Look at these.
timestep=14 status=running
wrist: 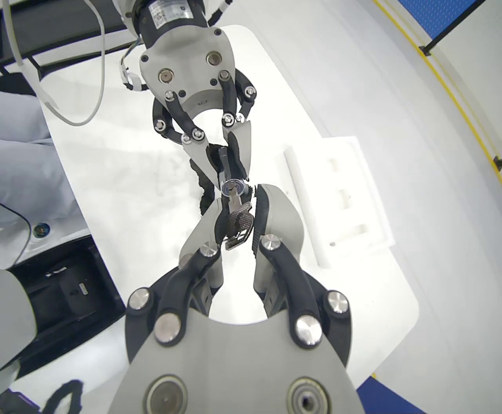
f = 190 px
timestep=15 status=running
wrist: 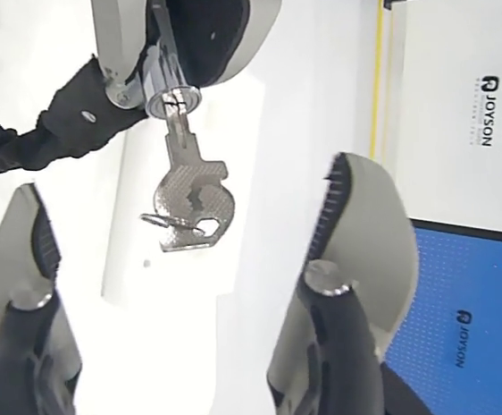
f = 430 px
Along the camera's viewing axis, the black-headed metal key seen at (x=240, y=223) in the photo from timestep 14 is 123 mm out.
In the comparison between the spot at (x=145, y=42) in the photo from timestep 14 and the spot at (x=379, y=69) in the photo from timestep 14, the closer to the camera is the spot at (x=145, y=42) in the photo from timestep 14.
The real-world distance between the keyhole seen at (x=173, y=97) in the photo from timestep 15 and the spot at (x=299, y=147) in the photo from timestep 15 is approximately 1981 mm.
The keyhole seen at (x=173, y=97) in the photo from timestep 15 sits 135 mm from the camera.
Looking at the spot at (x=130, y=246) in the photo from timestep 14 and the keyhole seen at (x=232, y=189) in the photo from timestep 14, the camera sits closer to the keyhole seen at (x=232, y=189) in the photo from timestep 14.
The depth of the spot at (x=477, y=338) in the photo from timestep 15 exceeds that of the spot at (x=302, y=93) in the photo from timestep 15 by 971 mm.
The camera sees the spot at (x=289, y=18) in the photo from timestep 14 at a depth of 1505 mm.
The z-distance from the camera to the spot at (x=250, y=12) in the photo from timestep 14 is 1438 mm.
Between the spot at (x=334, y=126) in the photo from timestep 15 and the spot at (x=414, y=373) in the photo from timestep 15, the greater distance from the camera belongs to the spot at (x=414, y=373) in the photo from timestep 15.
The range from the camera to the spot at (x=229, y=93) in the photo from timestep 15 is 538 mm.
